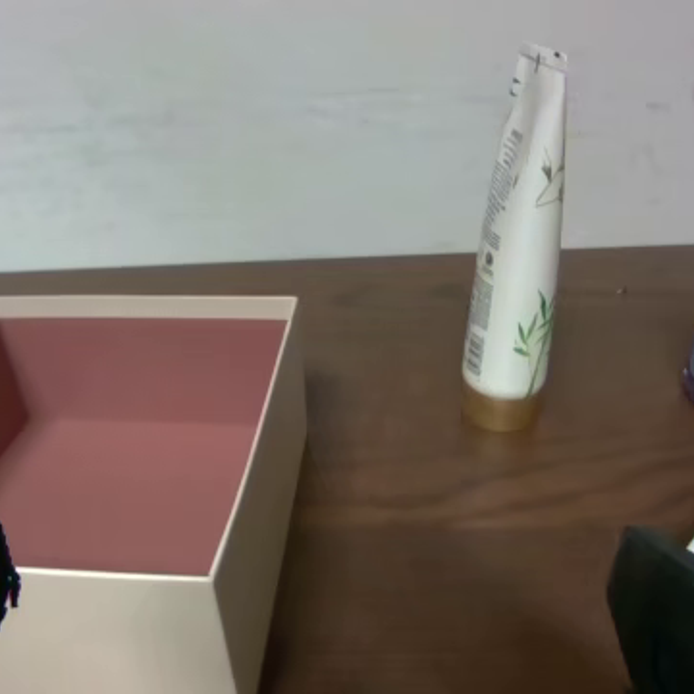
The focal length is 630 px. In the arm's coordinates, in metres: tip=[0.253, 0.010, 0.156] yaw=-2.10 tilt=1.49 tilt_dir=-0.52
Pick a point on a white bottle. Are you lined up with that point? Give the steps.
White bottle: pixel (519, 249)
Going straight down, the gripper lands: below the image
Gap right in the image ≈ 0.103 m
Gap up in the image ≈ 0.235 m
Image right, in the arm's axes = (cos(yaw), sin(yaw)) = (cos(-2.10), sin(-2.10)) = (-0.505, -0.863)
Image up, in the arm's axes = (-sin(yaw), cos(yaw)) = (0.863, -0.505)
Move = gap right · image right + gap up · image up = 0.103 · (-0.505, -0.863) + 0.235 · (0.863, -0.505) = (0.151, -0.208) m
New position = tip + move = (0.253, 0.010) + (0.151, -0.208) = (0.404, -0.198) m
Length of the move = √(0.151² + (-0.208)²) = 0.257 m
Lined up (within 0.02 m)? 0.257 ≥ 0.02, so no
